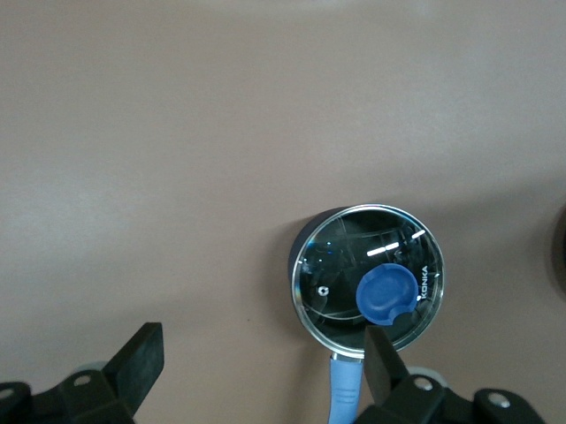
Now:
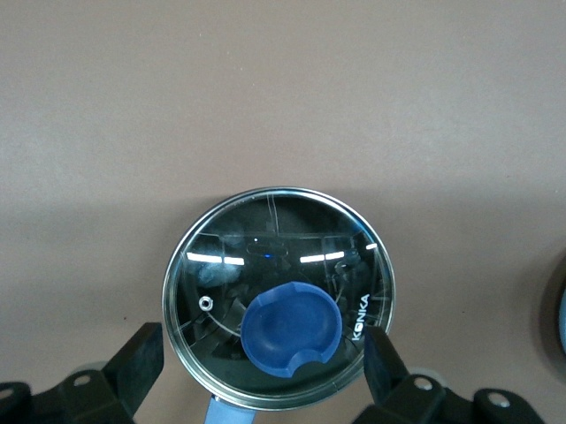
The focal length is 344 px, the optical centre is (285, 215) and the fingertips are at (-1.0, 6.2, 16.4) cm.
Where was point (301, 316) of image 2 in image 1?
[391, 285]
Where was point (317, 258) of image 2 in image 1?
[380, 250]
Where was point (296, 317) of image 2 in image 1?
[388, 286]
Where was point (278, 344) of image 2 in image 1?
[380, 305]
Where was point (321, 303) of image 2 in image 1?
[402, 274]
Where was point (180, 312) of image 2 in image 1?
[304, 301]
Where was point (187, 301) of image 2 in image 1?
[309, 292]
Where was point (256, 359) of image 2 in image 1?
[369, 317]
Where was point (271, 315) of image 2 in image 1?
[373, 287]
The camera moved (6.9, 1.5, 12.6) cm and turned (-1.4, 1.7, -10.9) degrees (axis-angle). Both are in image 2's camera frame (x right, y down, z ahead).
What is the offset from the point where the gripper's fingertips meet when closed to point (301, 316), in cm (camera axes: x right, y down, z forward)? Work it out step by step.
In image 1: (391, 285)
Lens distortion: small
Corrected for the turn = (391, 285) rotated by (1.4, -1.7, 10.9) degrees = (365, 293)
Shift in x = 365 - 301 = 64 px
Pixels from centre = 365 - 285 = 80 px
Depth = (focal length * move right - pixels from centre * move ahead) / shift = (344 * 6.9 - 80 * 12.6) / 64 = (2373.6 - 1008) / 64 = 1365.6 / 64 = 21.3 cm
Right of the camera = (x - centre x) * depth / focal length = (301 - 285) * 21.3 / 344 = 1.0 cm
Down from the camera = (y - centre y) * depth / focal length = (316 - 215) * 21.3 / 344 = 6.3 cm
From the fingertips = (right, down, depth) - fingertips = (1.0, 6.3, 21.3) - (-1.0, 6.2, 16.4) = (2.0, 0.1, 4.9) cm
Would closing now pinch that exact spot? no
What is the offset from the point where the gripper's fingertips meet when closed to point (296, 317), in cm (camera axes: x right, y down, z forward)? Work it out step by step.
In image 1: (388, 286)
Lens distortion: small
Corrected for the turn = (388, 286) rotated by (1.4, -1.7, 10.9) degrees = (362, 294)
Shift in x = 362 - 296 = 66 px
Pixels from centre = 362 - 285 = 77 px
Depth = (focal length * move right - pixels from centre * move ahead) / shift = (344 * 6.9 - 77 * 12.6) / 66 = (2373.6 - 970.2) / 66 = 1403.4 / 66 = 21.3 cm
Right of the camera = (x - centre x) * depth / focal length = (296 - 285) * 21.3 / 344 = 0.7 cm
Down from the camera = (y - centre y) * depth / focal length = (317 - 215) * 21.3 / 344 = 6.3 cm
From the fingertips = (right, down, depth) - fingertips = (0.7, 6.3, 21.3) - (-1.0, 6.2, 16.4) = (1.7, 0.1, 4.9) cm
Would closing now pinch that exact spot? no
